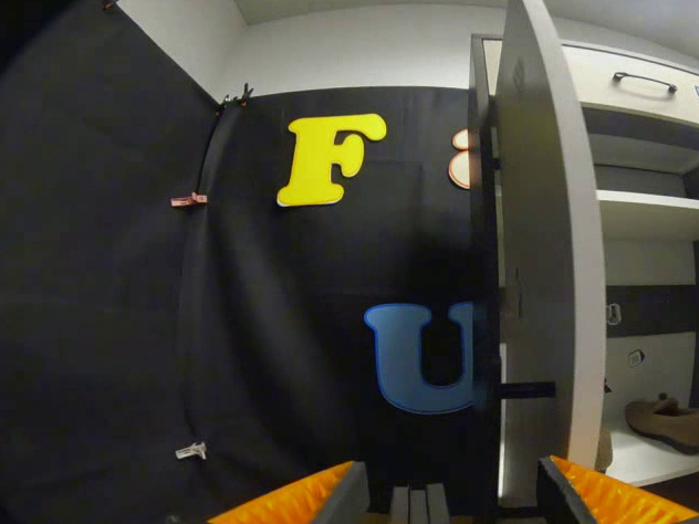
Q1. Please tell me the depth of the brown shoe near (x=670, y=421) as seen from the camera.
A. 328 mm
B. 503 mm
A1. A

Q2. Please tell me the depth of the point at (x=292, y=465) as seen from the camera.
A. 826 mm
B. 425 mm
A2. A

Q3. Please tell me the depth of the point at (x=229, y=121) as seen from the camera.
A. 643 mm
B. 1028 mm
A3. B

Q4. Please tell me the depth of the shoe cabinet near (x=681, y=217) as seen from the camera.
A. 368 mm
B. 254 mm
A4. A

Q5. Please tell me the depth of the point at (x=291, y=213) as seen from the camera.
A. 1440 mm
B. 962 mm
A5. B

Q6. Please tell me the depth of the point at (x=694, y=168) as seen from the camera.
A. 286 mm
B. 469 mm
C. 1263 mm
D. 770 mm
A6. B

